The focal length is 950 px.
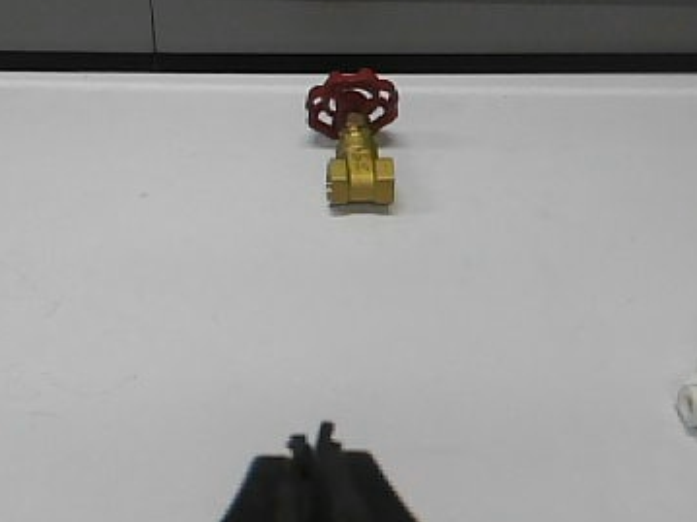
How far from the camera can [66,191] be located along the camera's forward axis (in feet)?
1.643

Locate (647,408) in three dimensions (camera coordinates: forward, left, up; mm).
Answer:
(422, -130, -65)

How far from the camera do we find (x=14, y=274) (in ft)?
1.491

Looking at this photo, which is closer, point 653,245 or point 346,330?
point 346,330

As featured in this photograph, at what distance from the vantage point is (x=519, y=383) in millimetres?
427

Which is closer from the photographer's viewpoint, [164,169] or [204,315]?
[204,315]

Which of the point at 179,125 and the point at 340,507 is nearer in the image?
the point at 340,507

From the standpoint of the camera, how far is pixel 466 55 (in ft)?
2.005

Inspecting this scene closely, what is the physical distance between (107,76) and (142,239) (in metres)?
0.149

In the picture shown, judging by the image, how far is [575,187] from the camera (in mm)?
531

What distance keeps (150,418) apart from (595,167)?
29.1cm

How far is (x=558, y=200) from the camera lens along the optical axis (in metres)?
0.522

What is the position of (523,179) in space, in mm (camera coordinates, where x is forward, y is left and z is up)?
(532, -96, 45)

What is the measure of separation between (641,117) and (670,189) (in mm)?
66

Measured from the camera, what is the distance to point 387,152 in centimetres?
54.4

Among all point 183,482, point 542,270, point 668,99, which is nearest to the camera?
point 183,482

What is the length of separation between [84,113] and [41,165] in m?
0.052

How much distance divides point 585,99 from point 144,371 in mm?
326

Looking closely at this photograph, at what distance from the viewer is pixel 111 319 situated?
438 mm

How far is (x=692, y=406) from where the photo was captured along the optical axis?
0.412 metres

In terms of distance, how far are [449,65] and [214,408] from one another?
305 millimetres

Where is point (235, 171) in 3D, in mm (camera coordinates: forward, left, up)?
(522, 62, 49)

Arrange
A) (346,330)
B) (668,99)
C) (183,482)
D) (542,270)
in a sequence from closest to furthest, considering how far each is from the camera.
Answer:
(183,482)
(346,330)
(542,270)
(668,99)
